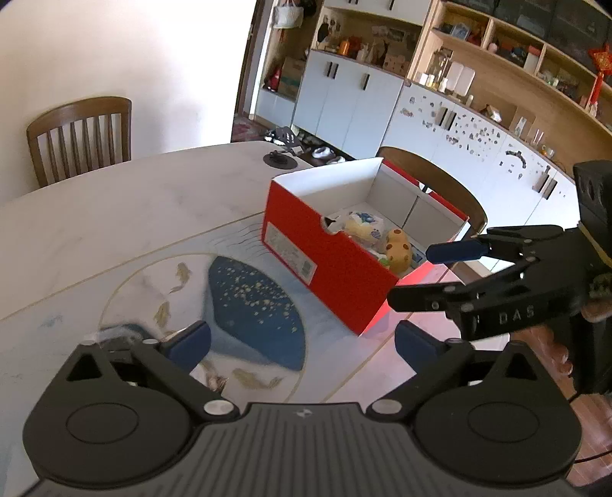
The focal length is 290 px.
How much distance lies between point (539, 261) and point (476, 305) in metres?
0.066

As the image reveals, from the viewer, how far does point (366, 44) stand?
206.6cm

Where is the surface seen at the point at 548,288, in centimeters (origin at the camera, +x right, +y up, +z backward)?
(12.4, -1.7, -10.5)

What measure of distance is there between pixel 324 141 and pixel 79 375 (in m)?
2.661

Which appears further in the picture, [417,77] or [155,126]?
[417,77]

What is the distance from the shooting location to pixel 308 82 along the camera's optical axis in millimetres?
2321

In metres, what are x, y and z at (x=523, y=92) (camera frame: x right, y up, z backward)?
(1.555, 1.148, -1.320)

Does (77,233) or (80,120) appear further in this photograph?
(80,120)

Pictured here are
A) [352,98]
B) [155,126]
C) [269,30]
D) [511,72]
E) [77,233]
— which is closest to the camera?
[77,233]

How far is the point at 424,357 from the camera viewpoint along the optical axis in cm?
10.0

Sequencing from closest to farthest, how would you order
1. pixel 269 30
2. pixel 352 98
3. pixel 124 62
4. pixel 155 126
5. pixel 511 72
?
pixel 124 62, pixel 155 126, pixel 511 72, pixel 352 98, pixel 269 30

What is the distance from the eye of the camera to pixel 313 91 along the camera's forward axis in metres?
2.329

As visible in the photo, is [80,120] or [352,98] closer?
[80,120]

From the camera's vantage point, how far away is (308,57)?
2197 millimetres

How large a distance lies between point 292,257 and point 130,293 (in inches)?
8.70

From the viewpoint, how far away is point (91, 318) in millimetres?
266

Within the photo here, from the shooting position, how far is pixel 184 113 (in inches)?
44.23

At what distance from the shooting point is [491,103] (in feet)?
5.066

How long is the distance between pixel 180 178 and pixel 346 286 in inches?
15.42

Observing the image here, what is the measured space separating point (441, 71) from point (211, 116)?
1757 millimetres

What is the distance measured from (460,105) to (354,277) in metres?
1.870

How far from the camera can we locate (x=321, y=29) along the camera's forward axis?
203.1 cm

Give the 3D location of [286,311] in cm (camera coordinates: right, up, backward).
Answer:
(-2.1, -7.1, -35.3)
